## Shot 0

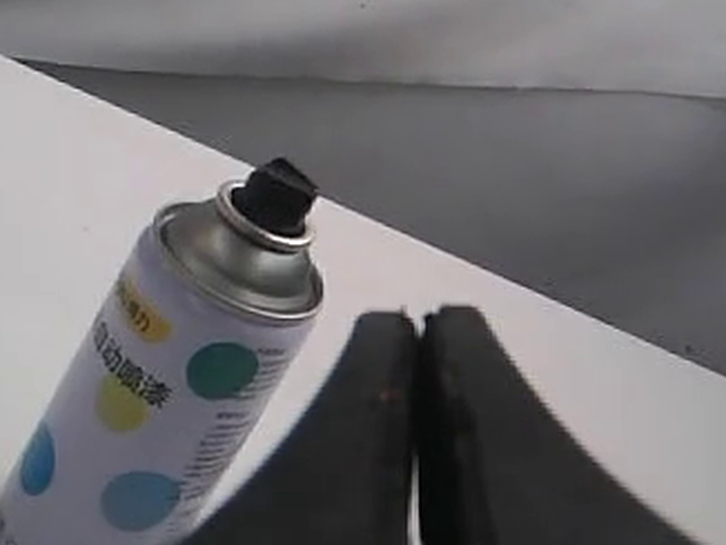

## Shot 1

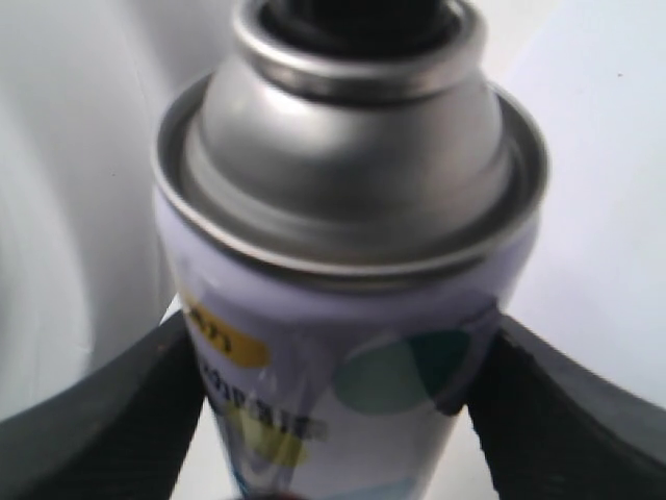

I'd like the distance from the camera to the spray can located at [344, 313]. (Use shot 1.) ~3.2 inches
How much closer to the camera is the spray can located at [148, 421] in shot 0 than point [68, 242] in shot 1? 19.3 inches
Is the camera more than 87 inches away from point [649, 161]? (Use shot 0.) no
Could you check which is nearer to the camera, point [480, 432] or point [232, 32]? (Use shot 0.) point [480, 432]
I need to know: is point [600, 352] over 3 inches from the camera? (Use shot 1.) yes
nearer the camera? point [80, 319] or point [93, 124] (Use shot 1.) point [93, 124]
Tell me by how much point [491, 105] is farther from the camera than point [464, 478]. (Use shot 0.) ~35.9 inches
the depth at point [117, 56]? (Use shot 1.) ~26.5 inches
